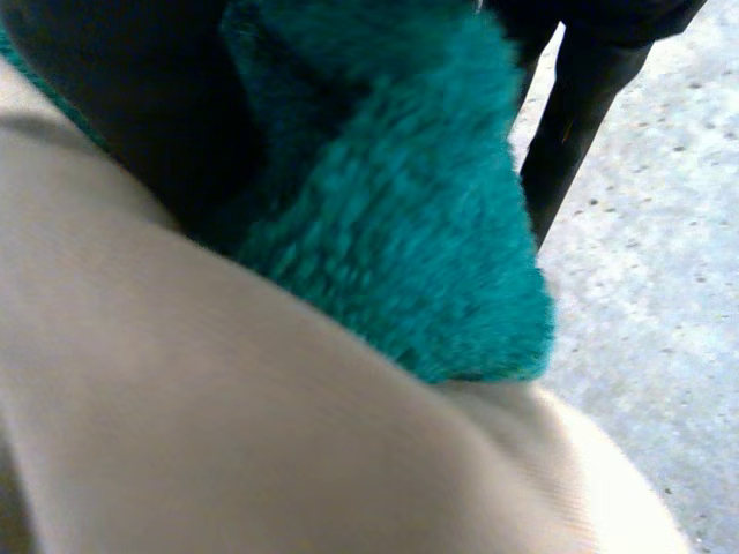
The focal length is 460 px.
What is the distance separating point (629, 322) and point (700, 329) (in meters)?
0.071

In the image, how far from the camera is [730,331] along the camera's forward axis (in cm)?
47.8

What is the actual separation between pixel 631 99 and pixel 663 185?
0.337 ft

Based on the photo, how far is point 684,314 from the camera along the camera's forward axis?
48.5cm

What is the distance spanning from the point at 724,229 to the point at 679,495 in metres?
0.288

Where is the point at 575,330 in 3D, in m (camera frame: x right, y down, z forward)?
(0.232, 0.063, 0.500)

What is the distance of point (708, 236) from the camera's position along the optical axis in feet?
1.597

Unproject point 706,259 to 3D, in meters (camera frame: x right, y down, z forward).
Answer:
(0.367, -0.015, 0.486)

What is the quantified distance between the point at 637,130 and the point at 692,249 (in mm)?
143

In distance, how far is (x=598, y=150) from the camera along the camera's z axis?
1.665ft

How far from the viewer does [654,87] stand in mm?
504

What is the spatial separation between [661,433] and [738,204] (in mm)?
259

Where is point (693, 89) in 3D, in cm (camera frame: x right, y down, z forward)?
(36.2, -20.3, 49.8)

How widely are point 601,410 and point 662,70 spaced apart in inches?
15.09

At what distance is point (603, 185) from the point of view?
505 mm

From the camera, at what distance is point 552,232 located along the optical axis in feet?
1.671

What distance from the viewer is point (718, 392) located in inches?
18.74

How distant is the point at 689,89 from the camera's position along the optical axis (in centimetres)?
49.8
